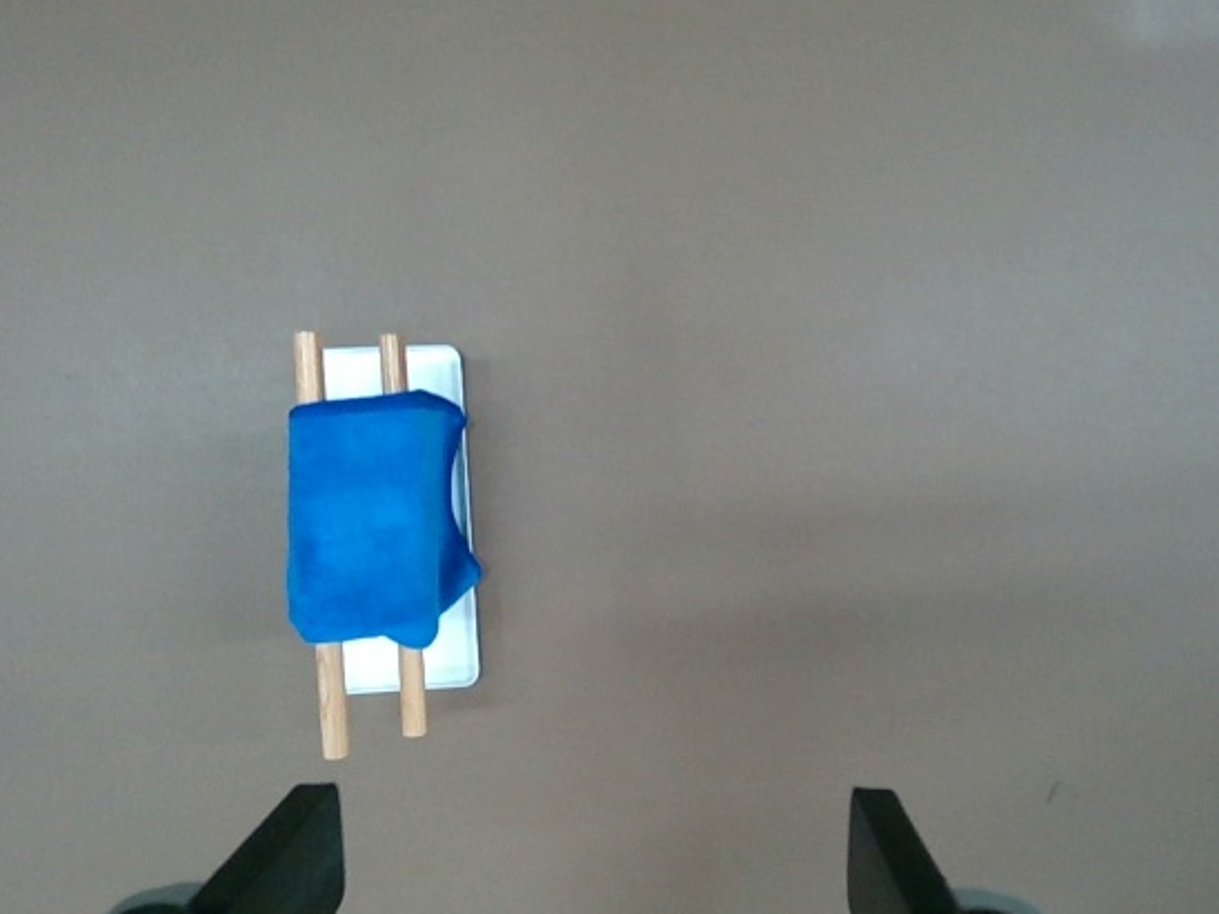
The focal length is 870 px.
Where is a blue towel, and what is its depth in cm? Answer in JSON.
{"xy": [379, 554], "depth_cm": 48.4}
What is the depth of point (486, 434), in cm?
61.3
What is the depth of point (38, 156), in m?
0.56
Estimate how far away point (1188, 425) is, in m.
0.68
